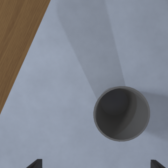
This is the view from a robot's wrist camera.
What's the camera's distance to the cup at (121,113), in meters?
0.344 m.
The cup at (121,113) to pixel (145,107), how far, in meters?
0.087 m.
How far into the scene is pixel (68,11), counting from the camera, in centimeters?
33.6 cm.
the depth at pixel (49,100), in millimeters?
356 mm.
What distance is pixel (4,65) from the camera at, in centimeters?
115.6 cm.
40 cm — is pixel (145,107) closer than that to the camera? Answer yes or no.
Yes.
